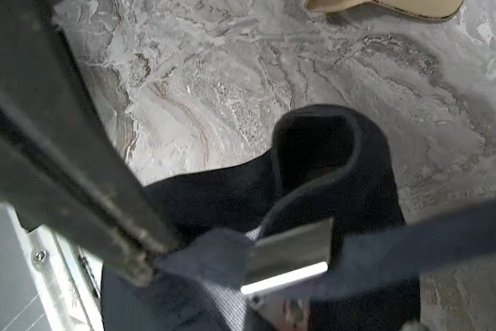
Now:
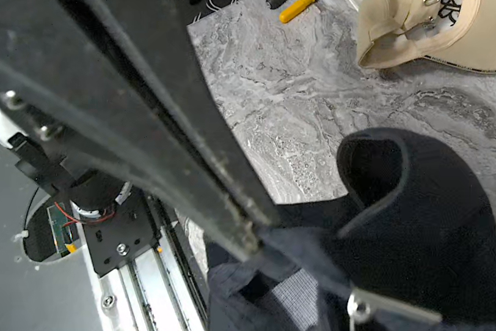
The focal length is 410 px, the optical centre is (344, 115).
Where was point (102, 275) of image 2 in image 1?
[30, 229]
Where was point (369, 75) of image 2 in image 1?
[316, 18]
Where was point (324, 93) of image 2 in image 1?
[268, 36]
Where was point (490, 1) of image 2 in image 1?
out of view
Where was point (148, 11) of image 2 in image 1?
moved
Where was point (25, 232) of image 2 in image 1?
out of view
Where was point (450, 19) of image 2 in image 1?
out of view
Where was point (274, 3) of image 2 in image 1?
out of view
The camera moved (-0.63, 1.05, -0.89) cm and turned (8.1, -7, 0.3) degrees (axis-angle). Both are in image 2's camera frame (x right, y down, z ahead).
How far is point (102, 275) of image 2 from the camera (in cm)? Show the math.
In image 1: (30, 229)
Lens distortion: small, but non-square pixels can throw off triangulation
Estimated depth ≈ 45.2 cm
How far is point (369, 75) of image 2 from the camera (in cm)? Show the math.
In image 1: (316, 18)
Lens distortion: small, but non-square pixels can throw off triangulation
Estimated depth ≈ 60.6 cm
